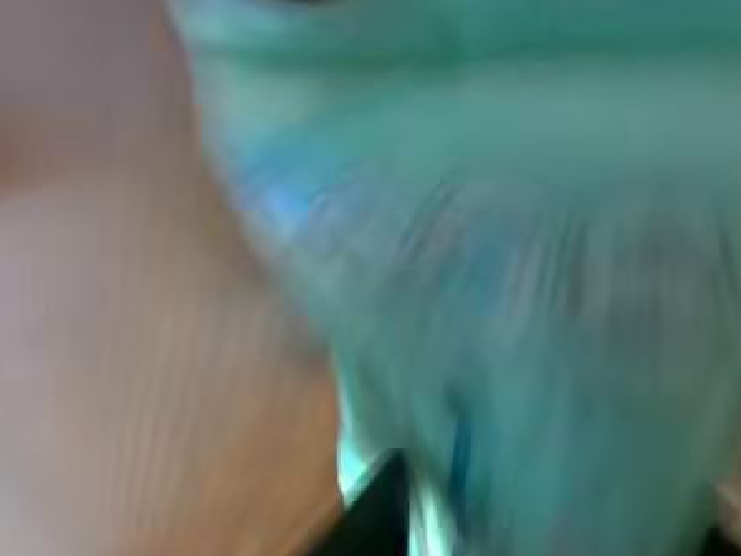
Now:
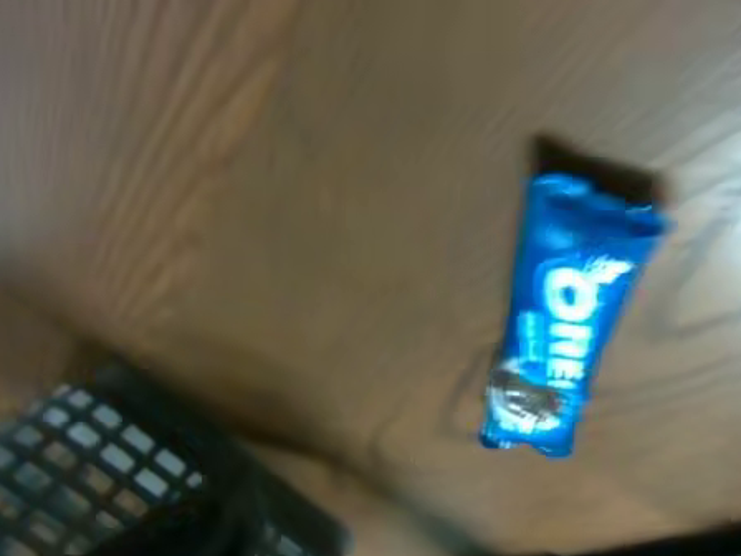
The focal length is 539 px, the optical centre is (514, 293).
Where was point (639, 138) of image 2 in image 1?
out of view
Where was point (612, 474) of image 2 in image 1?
out of view
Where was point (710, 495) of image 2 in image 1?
out of view
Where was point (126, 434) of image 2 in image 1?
out of view
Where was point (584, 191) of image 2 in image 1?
out of view
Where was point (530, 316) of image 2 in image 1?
out of view
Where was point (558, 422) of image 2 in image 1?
out of view
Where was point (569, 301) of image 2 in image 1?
out of view
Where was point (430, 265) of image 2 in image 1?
out of view
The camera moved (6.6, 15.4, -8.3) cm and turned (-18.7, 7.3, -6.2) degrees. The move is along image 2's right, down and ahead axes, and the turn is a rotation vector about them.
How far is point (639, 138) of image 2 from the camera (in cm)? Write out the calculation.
In image 1: out of view, so can't triangulate
Depth ~ 21.7 cm
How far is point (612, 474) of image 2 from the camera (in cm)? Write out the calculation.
In image 1: out of view, so can't triangulate
Depth ~ 36.1 cm
